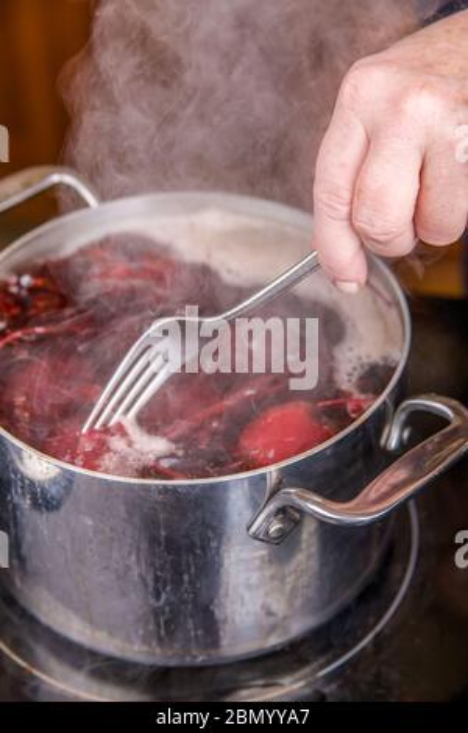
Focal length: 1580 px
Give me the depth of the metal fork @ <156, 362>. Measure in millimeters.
717 mm
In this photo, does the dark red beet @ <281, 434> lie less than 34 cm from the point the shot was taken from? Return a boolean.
False
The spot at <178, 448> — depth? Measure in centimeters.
70.4 cm
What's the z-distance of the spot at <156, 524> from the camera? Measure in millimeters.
655 mm
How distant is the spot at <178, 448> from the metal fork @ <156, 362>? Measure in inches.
1.6 in
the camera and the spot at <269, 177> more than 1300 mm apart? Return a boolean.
False
